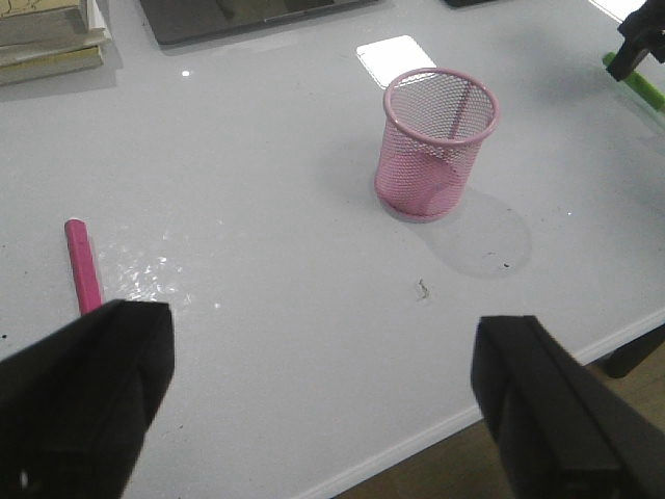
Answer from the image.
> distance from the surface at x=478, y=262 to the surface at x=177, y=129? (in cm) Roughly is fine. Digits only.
31
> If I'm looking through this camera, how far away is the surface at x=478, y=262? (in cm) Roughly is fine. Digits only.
43
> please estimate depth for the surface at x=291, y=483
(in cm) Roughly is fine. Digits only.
32
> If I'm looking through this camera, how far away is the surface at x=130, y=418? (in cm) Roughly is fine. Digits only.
8
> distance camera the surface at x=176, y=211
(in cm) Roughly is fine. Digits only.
44
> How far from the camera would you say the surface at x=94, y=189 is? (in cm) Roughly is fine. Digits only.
45
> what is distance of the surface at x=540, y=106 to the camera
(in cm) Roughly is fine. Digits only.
55
